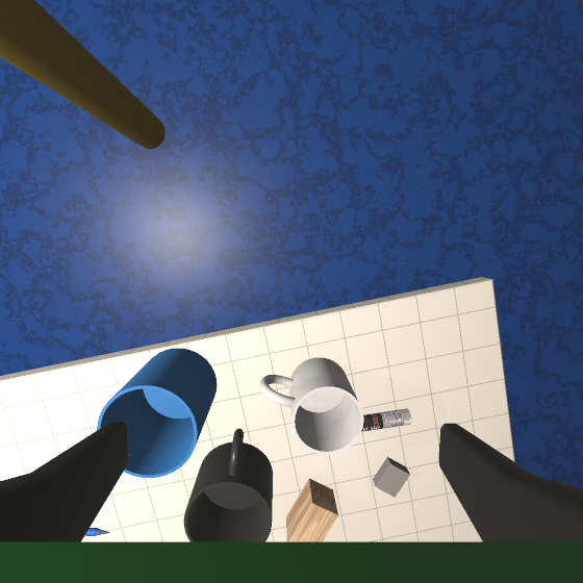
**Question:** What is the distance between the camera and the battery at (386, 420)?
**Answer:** About 454 millimetres from the camera.

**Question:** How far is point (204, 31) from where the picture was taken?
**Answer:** I'd estimate 1032 millimetres.

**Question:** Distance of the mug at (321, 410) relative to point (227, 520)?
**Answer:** Around 172 millimetres, point to point.

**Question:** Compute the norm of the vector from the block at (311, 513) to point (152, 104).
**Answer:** approx 1062 millimetres

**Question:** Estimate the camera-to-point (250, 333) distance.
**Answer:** Around 451 millimetres.

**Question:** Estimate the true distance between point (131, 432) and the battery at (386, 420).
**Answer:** About 283 millimetres.

